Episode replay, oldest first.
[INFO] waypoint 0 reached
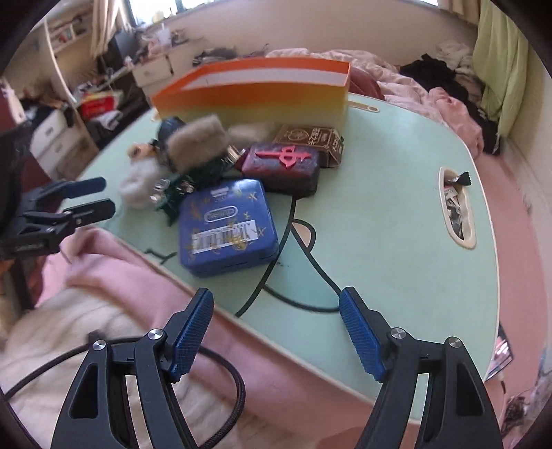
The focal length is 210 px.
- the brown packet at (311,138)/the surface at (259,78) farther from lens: The surface at (259,78)
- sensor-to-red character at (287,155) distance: 16 cm
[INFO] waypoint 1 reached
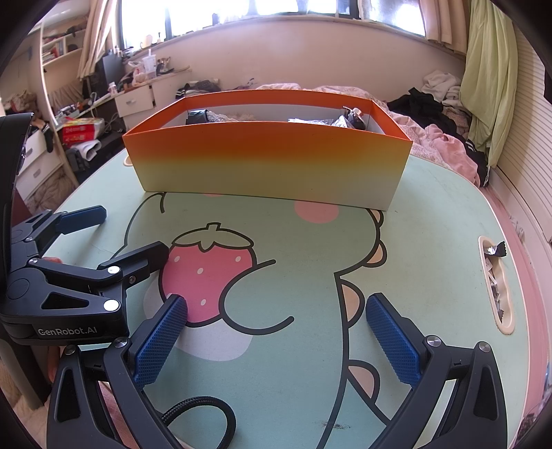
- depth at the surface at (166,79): 96 cm
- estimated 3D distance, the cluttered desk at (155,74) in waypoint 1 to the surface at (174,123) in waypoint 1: 125 cm
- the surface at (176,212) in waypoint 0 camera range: 17 cm
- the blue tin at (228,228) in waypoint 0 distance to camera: 14 cm
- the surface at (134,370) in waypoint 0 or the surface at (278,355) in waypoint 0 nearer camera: The surface at (134,370) in waypoint 0
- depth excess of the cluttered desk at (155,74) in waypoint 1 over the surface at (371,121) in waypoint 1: 68 cm
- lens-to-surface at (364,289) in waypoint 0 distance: 13 cm
